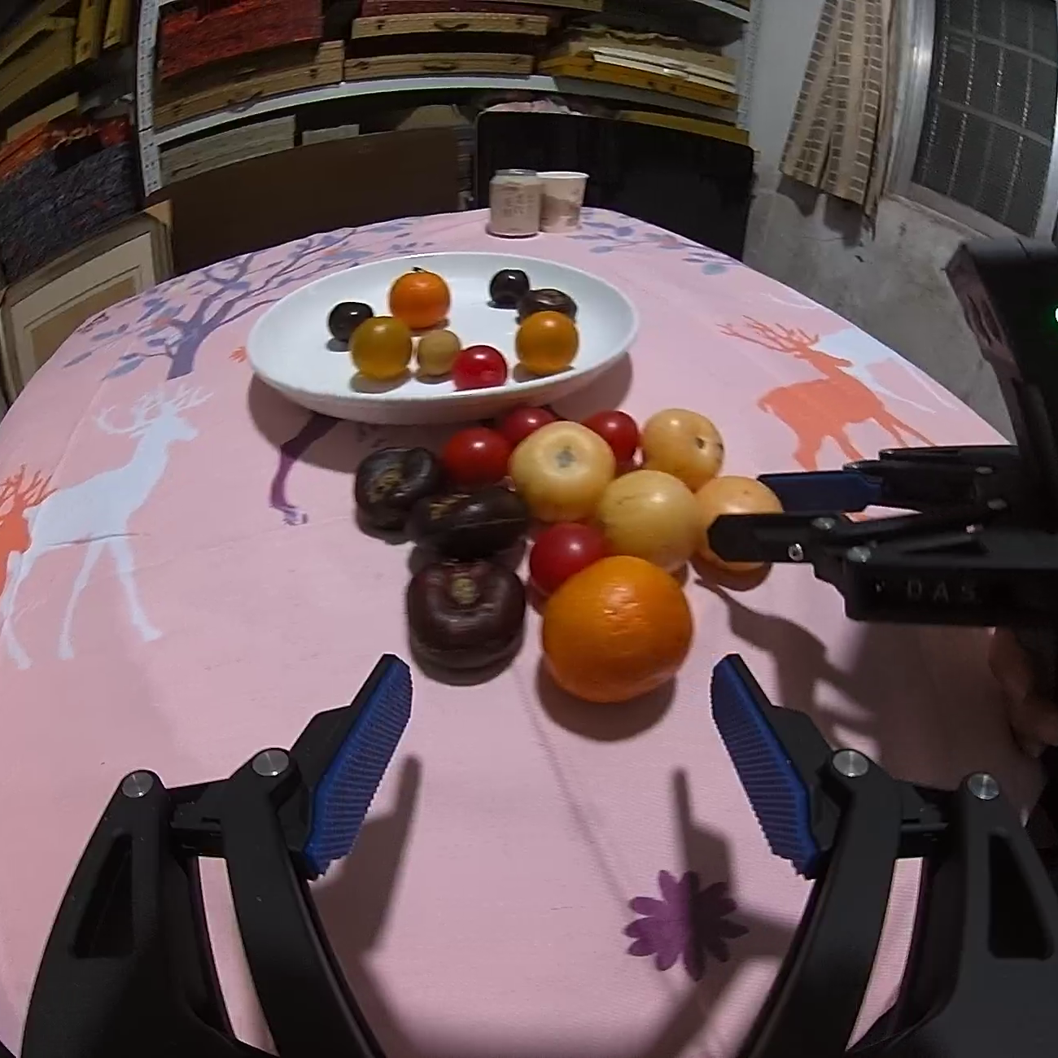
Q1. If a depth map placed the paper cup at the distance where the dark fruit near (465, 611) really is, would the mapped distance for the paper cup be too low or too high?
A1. Too low.

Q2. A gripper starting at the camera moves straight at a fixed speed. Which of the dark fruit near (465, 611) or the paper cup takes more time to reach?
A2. The paper cup.

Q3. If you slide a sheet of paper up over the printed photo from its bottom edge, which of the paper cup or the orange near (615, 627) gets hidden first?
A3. The orange.

